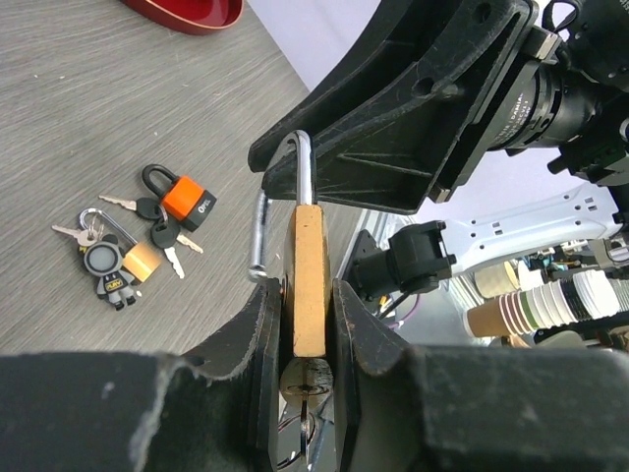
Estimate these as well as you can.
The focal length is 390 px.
Q1. From where the camera stands, is pixel (188, 137) or the padlock at (313, 285) closer? (Use absent if it's out of view.)
A1. padlock at (313, 285)

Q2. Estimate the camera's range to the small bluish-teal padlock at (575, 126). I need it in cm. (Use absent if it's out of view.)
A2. absent

